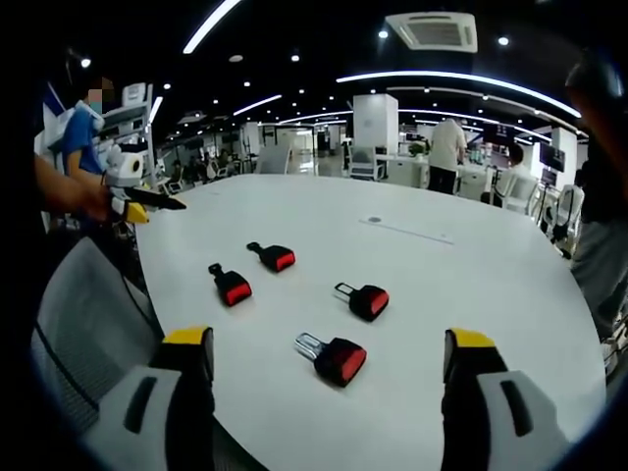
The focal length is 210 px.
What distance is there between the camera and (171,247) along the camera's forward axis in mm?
516

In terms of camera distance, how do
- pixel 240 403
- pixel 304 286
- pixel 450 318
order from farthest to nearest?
pixel 304 286
pixel 450 318
pixel 240 403

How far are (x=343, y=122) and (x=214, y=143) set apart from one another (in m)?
4.32

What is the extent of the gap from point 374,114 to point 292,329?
5.65m

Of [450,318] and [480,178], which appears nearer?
[450,318]

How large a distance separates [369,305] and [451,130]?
2.77 m

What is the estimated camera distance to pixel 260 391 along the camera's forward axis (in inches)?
7.26

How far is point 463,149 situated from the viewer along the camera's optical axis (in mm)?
2038

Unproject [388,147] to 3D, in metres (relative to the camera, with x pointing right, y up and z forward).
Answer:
(1.690, 2.367, 4.740)

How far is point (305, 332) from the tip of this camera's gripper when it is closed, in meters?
0.16

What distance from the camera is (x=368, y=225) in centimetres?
59.5

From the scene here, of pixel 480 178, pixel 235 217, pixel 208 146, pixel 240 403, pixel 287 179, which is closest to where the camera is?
pixel 240 403

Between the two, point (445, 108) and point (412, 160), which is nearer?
point (412, 160)

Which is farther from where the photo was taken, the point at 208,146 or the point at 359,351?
the point at 208,146

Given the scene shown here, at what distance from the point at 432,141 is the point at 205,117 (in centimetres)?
659.6

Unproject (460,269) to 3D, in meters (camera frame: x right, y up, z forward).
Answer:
(0.296, -0.062, 0.369)

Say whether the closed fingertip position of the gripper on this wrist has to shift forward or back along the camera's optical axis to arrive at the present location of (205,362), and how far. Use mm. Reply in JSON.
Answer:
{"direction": "back", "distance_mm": 53}

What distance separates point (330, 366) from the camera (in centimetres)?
19.5

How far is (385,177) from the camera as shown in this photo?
3250mm

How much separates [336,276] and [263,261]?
6.09 inches

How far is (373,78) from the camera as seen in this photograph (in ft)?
12.55

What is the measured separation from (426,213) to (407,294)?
1.516 feet

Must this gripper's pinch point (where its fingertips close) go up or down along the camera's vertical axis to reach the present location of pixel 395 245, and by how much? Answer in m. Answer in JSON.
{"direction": "up", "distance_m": 0.049}

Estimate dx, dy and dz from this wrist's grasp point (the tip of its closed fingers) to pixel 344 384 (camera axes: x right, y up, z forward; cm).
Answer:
(2.1, -9.4, 6.0)

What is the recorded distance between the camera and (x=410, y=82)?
366.7cm

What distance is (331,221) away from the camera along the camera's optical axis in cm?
63.1

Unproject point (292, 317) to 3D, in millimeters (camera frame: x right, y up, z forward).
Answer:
(-43, -115, 294)
